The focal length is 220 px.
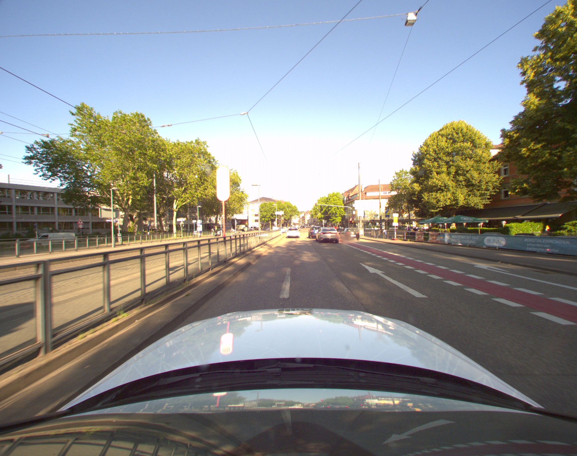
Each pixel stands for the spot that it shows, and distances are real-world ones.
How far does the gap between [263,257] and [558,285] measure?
31.9 ft

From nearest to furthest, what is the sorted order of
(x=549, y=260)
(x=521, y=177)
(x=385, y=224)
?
(x=549, y=260) → (x=521, y=177) → (x=385, y=224)

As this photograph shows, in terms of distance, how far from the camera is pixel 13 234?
38.8m

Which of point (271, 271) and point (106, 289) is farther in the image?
point (271, 271)

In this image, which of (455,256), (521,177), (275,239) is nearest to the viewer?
(455,256)

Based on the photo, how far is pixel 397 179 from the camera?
57.0 meters

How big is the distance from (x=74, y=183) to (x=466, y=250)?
46.9 m

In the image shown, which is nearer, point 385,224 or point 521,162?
point 521,162

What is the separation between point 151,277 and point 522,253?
15.7 metres

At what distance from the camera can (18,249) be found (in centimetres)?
1099

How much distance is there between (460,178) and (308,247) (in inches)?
1222

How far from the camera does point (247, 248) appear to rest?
11.5 meters

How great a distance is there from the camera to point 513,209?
3125 cm

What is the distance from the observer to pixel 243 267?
7.75 m

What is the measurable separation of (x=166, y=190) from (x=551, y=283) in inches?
2179

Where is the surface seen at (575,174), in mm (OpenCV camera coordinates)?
(14853, -2682, 11334)

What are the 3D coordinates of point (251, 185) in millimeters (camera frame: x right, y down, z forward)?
(-3036, -3021, 16138)

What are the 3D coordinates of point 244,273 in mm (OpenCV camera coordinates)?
(-1610, 1544, 7249)

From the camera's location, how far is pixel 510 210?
31227 millimetres

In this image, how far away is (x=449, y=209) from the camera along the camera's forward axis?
3761cm

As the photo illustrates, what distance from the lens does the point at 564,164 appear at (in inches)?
462

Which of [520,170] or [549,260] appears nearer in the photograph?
[549,260]

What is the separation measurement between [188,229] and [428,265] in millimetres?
74113
